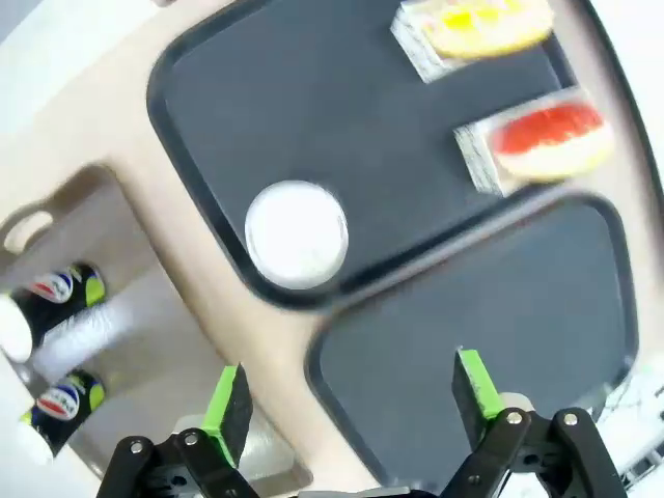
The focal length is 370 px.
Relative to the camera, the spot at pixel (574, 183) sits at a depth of 29.2 cm.
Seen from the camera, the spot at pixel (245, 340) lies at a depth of 32.9 cm.
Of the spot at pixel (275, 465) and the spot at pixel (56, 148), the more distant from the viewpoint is the spot at pixel (275, 465).
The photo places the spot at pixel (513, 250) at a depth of 30.9 cm.
